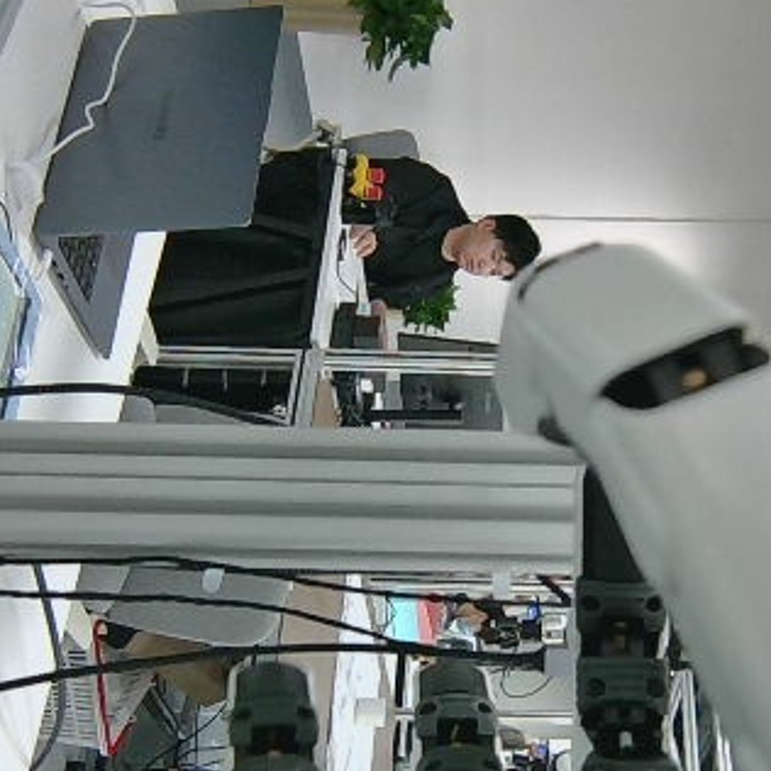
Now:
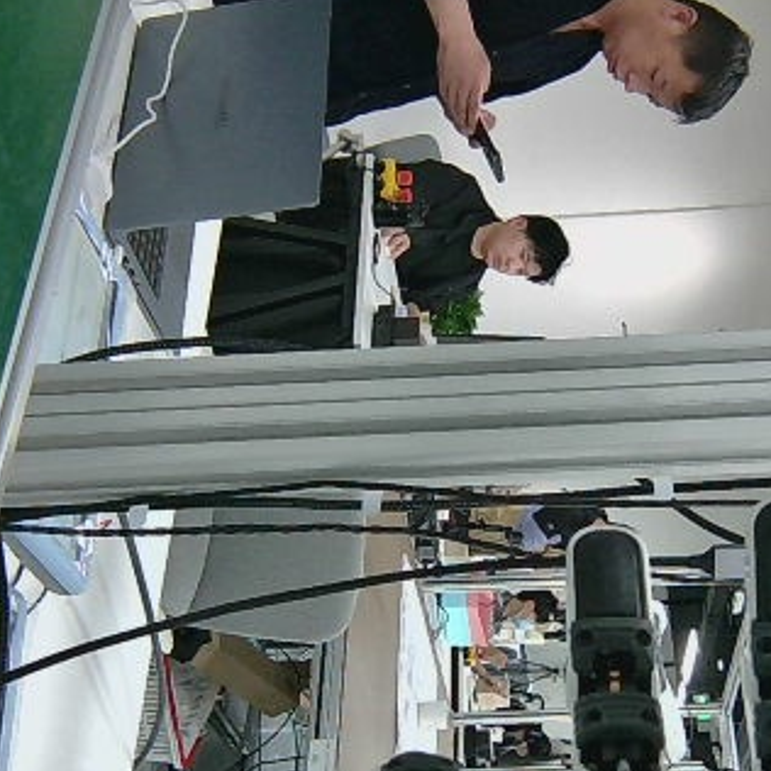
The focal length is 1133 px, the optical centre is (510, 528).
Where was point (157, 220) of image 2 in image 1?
[92, 227]
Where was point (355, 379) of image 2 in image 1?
[202, 458]
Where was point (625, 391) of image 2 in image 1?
[465, 490]
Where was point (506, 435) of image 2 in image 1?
[344, 526]
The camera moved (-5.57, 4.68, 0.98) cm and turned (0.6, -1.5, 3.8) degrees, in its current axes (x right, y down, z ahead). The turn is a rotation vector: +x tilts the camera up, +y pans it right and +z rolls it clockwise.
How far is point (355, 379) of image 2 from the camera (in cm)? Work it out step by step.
Same point in image 1: (202, 458)
Lens distortion: small
Without the rotation = (202, 458) rotated by (-0.6, 1.5, -3.8) degrees = (230, 490)
Disparity in x = 230 - 355 = -125 px
Pixels from centre = 230 - 510 = -280 px
Depth = (focal length * move right - pixels from centre * move ahead) / disparity = (1133 * (-5.57) - (-280) * 0.98) / (-125) = (-6310.81 - (-274.4)) / (-125) = -6036.41 / (-125) = 48.3 cm
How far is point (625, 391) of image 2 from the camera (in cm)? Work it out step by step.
Same point in image 1: (465, 490)
Lens distortion: small
Without the rotation = (465, 490) rotated by (-0.6, 1.5, -3.8) degrees = (493, 504)
Disparity in x = 493 - 625 = -132 px
Pixels from centre = 493 - 510 = -17 px
Depth = (focal length * move right - pixels from centre * move ahead) / disparity = (1133 * (-5.57) - (-17) * 0.98) / (-132) = (-6310.81 - (-16.66)) / (-132) = -6294.15 / (-132) = 47.7 cm
